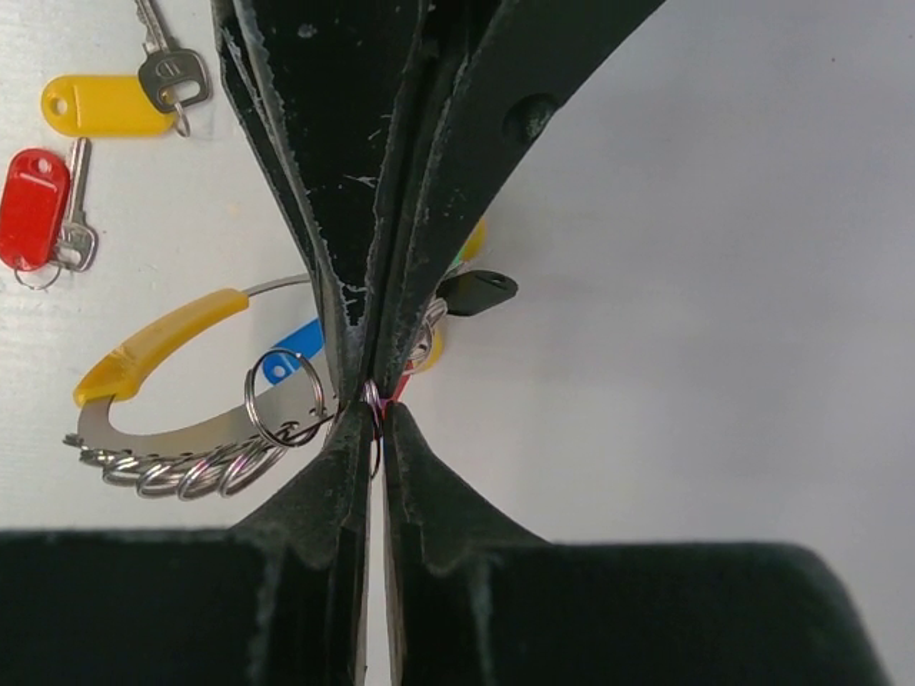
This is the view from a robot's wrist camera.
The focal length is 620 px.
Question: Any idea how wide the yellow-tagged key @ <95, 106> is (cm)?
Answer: Best guess: 2.1 centimeters.

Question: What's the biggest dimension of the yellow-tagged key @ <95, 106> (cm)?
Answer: Around 4.0 centimeters long.

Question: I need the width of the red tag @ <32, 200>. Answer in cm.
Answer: 2.3 centimeters

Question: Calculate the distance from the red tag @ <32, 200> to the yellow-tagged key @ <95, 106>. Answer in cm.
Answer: About 4.5 centimeters.

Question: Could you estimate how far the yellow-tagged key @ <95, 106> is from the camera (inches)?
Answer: Its depth is about 9.1 inches.

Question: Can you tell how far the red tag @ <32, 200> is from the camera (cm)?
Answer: The camera is 23.8 centimeters from the red tag @ <32, 200>.

